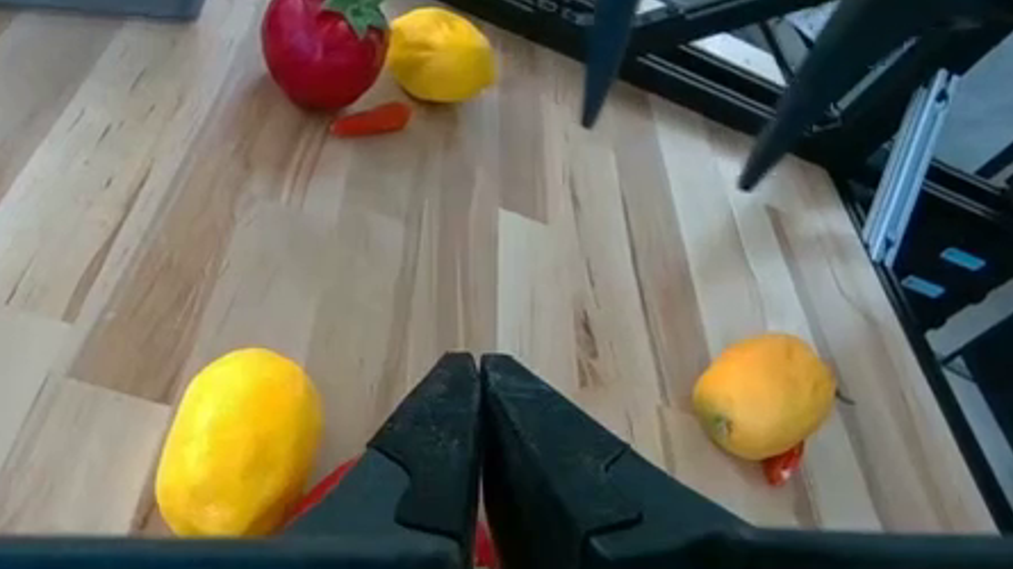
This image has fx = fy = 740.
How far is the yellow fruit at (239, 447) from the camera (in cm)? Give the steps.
Real span ~ 4.4 cm
Endpoints: (173, 425), (307, 470)
Span in pixels = sqrt((307 - 173)**2 + (470 - 425)**2) = 141 px
Depth = focal length * real span / span in pixels = 740 * 4.4 / 141 = 23.1 cm
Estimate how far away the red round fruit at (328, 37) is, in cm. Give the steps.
Real span ~ 6.3 cm
Endpoints: (262, 37), (385, 37)
Span in pixels = 385 - 262 = 123 px
Depth = focal length * real span / span in pixels = 740 * 6.3 / 123 = 37.9 cm
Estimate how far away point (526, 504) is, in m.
0.08
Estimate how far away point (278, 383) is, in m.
0.24
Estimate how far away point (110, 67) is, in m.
0.36
